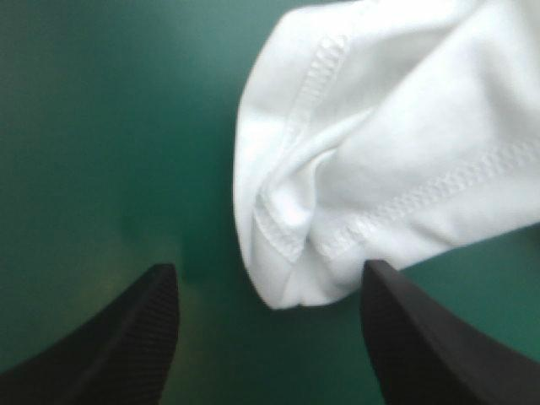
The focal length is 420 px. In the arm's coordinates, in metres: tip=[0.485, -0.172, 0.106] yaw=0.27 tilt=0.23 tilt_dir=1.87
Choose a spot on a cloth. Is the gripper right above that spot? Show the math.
Cloth: pixel (389, 126)
Going straight down, the gripper lands at: (272, 288)
Offset right in the image ≈ 0.031 m
Offset up in the image ≈ 0.047 m
Image right, in the arm's axes = (cos(yaw), sin(yaw)) = (cos(0.27), sin(0.27)) = (0.964, 0.267)
Image up, in the arm's axes = (-sin(yaw), cos(yaw)) = (-0.267, 0.964)
Move = offset right · image right + offset up · image up = 0.031 · (0.964, 0.267) + 0.047 · (-0.267, 0.964) = (0.017, 0.054) m
New position = tip + move = (0.485, -0.172) + (0.017, 0.054) = (0.502, -0.118) m
Length of the move = √(0.017² + 0.054²) = 0.057 m
Lined up (within 0.02 m)? 0.057 ≥ 0.02, so no
